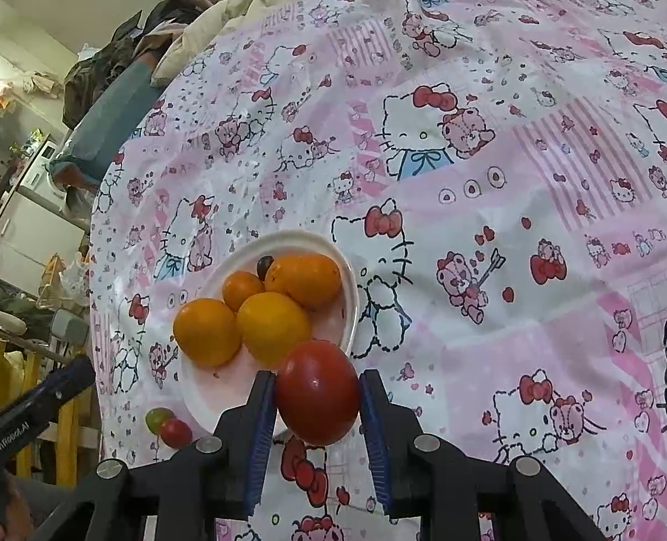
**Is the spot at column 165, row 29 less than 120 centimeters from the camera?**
yes

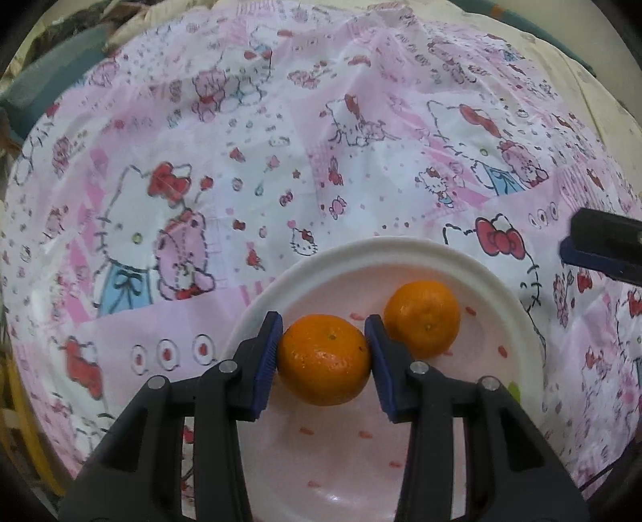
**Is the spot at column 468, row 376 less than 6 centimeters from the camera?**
no

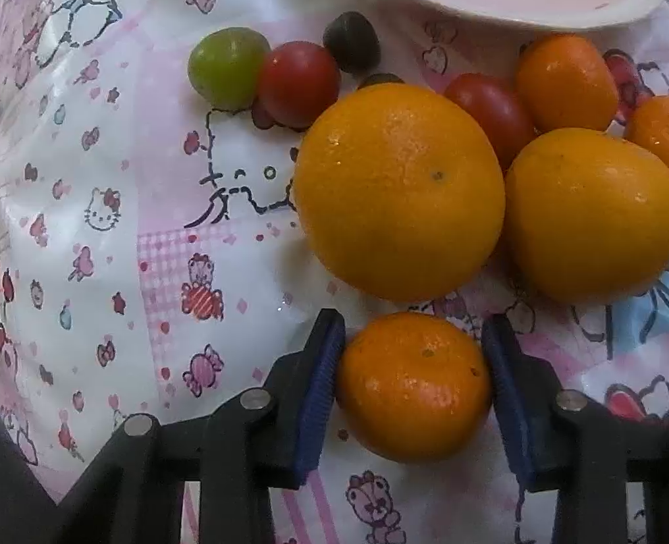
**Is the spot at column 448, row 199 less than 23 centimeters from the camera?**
yes

